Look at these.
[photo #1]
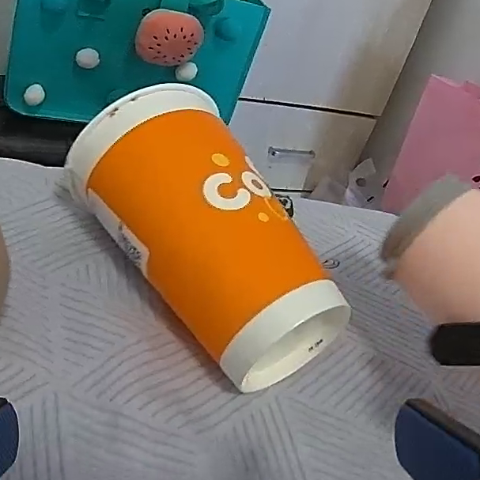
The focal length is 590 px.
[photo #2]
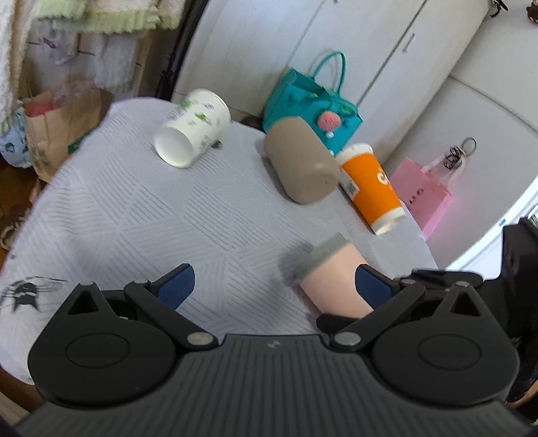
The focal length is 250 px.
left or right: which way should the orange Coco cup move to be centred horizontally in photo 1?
right

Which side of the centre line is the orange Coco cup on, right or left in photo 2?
right

